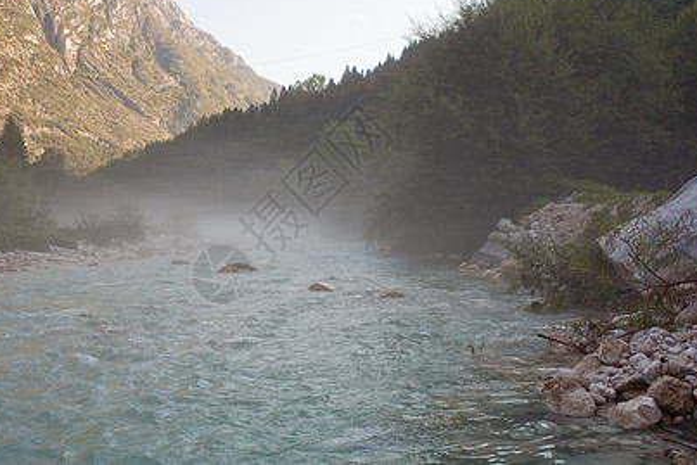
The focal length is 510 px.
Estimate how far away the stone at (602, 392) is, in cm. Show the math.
Edges: (589, 385), (616, 396)
True span ~ 27.4 cm
Span in pixels = sqrt((616 - 589)**2 + (396 - 385)**2) = 29 px
Depth = focal length * true span / span in pixels = 510 * 27.4 / 29 = 481.9 cm
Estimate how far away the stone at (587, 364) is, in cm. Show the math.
Edges: (576, 372), (595, 356)
True span ~ 27.7 cm
Span in pixels = sqrt((595 - 576)**2 + (372 - 356)**2) = 25 px
Depth = focal length * true span / span in pixels = 510 * 27.7 / 25 = 565.1 cm
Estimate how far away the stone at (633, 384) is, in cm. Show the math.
Edges: (614, 388), (647, 382)
True span ~ 31.4 cm
Span in pixels = sqrt((647 - 614)**2 + (388 - 382)**2) = 34 px
Depth = focal length * true span / span in pixels = 510 * 31.4 / 34 = 471.0 cm
